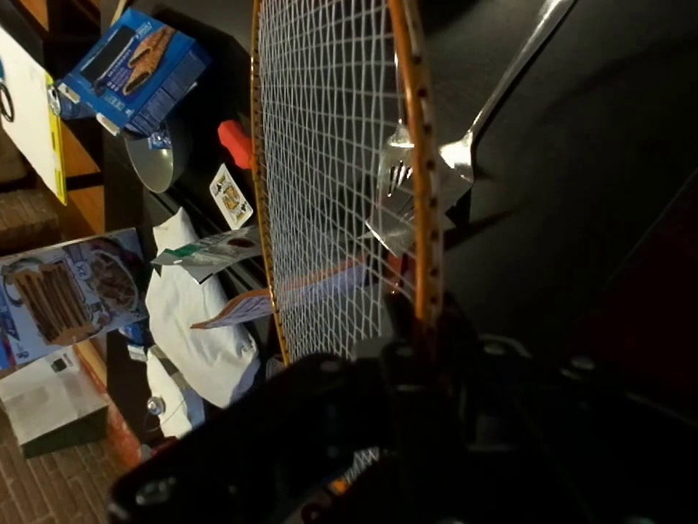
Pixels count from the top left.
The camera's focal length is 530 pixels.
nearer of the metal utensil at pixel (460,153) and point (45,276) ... The metal utensil at pixel (460,153).
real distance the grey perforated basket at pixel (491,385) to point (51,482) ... Not found.
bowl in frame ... Yes.
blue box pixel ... (137,69)
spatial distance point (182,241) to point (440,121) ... 50.8 centimeters.
